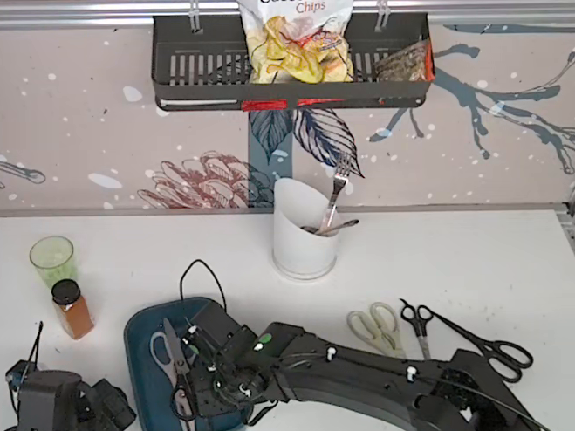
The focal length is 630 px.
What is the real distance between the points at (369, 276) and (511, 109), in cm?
39.3
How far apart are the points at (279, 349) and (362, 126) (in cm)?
60.9
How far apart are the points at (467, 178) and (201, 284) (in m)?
0.672
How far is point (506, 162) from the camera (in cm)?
121.8
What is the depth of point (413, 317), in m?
1.068
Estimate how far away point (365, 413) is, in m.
0.632
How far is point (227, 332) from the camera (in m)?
0.756
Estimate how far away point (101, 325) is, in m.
1.082
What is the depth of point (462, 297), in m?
1.094
